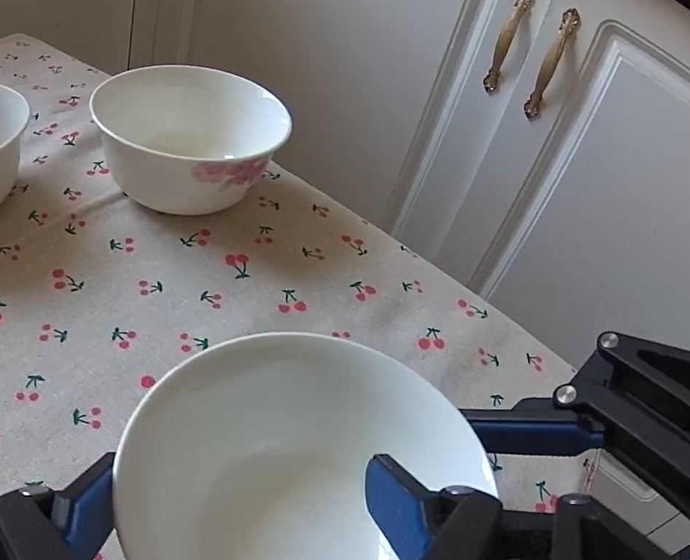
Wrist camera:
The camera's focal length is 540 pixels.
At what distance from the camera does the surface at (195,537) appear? 13.8 cm
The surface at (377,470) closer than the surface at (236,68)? yes
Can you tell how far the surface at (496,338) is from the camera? 29.8 cm
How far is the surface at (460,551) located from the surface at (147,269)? 22.4 cm
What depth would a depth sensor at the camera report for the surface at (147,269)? 26.1 cm
